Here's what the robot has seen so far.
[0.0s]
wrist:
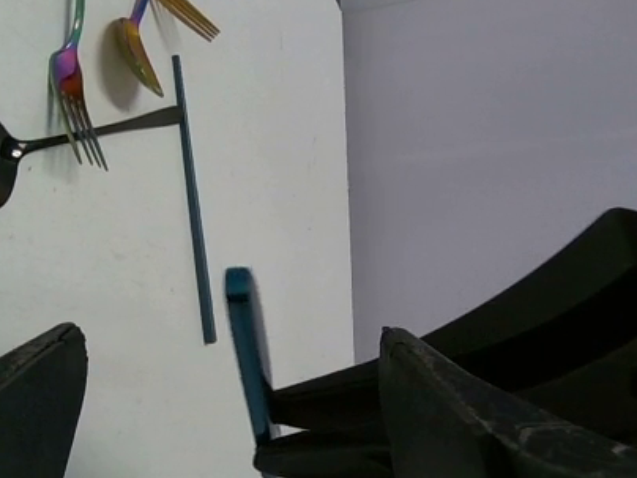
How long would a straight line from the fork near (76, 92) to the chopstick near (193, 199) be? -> 125 mm
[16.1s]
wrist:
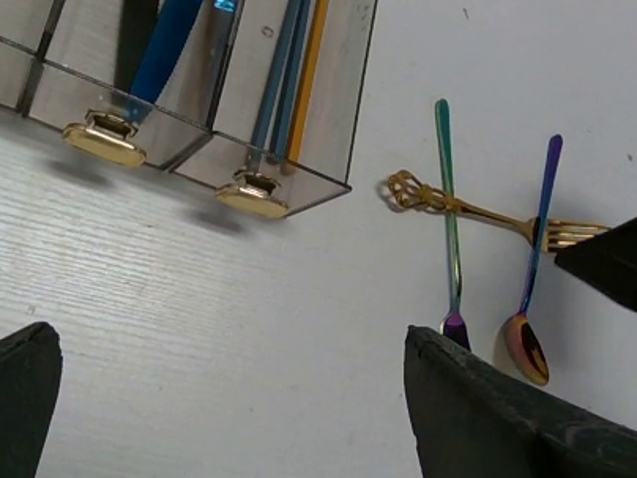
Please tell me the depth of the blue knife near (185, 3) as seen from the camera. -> 352 mm
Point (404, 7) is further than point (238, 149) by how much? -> 163 mm
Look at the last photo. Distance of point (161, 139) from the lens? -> 298 mm
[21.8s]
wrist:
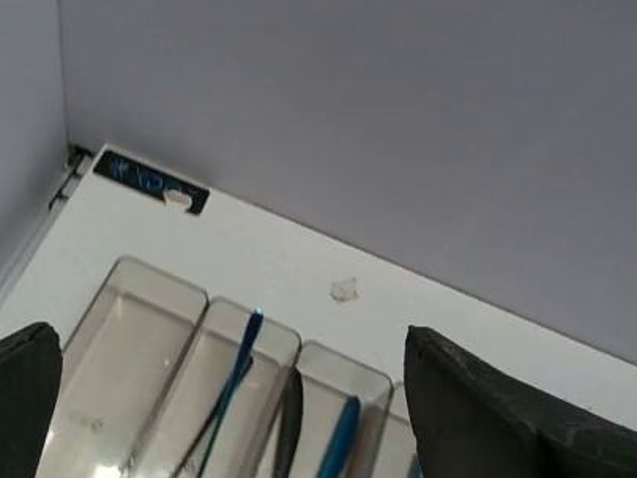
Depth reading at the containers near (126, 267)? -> 527 mm
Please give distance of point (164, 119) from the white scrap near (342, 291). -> 226 mm
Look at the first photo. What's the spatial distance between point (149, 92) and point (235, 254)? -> 149 mm
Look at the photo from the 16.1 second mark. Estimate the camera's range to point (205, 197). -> 347 mm
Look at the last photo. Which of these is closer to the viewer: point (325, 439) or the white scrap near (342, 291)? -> point (325, 439)
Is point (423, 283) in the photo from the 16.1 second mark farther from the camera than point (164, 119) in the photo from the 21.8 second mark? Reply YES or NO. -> NO
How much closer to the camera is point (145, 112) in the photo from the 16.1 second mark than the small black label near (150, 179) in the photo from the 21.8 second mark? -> 313 mm
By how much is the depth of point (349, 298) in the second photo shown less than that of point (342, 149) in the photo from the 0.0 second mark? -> 468 mm
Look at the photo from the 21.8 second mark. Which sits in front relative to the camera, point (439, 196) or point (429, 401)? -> point (429, 401)
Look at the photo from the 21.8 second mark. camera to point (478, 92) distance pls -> 446 mm
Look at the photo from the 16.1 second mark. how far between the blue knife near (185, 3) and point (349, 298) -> 199 mm
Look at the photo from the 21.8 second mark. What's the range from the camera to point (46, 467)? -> 426 mm
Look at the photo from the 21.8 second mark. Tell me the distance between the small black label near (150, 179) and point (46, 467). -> 279 mm
